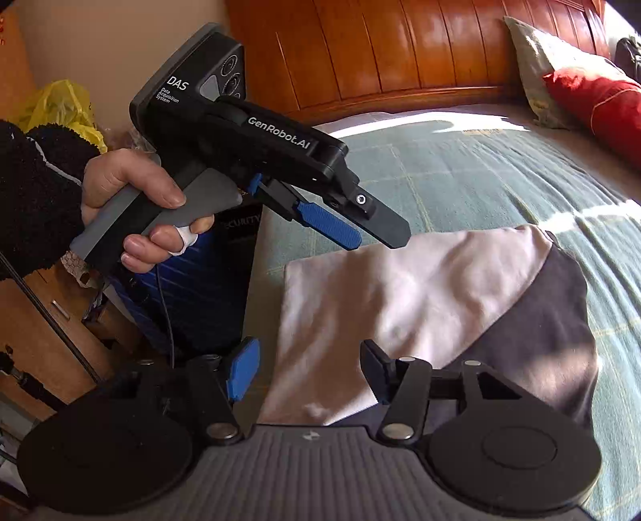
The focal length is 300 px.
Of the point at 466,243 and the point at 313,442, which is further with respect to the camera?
the point at 466,243

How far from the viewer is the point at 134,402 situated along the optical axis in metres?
0.058

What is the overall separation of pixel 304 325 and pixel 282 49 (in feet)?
2.647

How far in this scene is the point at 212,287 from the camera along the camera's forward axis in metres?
0.753

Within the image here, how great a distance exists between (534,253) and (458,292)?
0.088 metres

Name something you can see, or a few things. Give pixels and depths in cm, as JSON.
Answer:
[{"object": "garment", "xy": [420, 304], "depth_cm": 19.3}]

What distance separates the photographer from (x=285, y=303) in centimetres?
25.2

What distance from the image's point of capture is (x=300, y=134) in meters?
0.121

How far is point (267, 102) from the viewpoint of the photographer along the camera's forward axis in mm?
763

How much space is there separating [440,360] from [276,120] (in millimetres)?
157

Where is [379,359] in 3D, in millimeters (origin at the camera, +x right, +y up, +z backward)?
(24, -29, -101)

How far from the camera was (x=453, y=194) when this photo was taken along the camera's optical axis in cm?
33.5

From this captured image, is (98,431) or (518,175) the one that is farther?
(518,175)

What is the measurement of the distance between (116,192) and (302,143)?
4.62 inches

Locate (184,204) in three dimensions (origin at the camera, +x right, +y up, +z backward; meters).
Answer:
(-0.076, 0.043, -0.162)

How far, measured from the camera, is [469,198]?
32.3 cm

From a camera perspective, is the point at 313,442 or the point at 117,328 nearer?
the point at 313,442

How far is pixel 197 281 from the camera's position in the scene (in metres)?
0.729
